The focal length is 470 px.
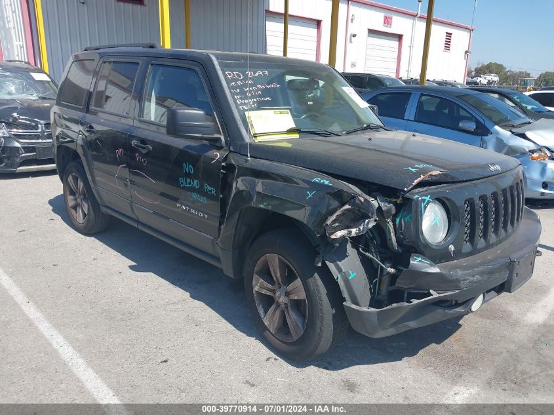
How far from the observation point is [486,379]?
9.80 ft

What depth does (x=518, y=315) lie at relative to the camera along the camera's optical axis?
151 inches

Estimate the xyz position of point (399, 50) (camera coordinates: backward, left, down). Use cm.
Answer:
(-2556, -665, -853)

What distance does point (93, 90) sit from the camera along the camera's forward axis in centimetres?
486

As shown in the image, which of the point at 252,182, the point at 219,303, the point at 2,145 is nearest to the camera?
the point at 252,182

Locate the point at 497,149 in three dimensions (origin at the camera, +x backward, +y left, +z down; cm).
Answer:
(-674, -315, -83)

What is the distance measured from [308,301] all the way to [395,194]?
2.70ft

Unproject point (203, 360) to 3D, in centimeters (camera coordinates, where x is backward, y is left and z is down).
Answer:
(-312, 49, 101)

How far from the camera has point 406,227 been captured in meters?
2.57

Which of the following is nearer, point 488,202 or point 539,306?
point 488,202

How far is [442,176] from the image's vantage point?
2.73 m

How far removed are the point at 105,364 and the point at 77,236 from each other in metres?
2.73

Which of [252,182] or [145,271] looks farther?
[145,271]

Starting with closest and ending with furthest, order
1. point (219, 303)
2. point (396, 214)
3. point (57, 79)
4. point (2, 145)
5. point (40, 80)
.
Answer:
point (396, 214)
point (219, 303)
point (2, 145)
point (40, 80)
point (57, 79)

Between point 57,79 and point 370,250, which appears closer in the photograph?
point 370,250

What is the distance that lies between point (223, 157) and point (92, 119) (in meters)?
2.09

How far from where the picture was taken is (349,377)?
2.98 metres

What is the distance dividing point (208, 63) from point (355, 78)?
39.6 ft

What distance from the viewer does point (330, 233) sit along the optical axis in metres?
2.56

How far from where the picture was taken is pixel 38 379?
2.91 m

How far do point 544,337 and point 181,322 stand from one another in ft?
8.93

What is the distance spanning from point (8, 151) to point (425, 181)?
7.17 m

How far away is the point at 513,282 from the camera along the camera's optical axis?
2893 mm
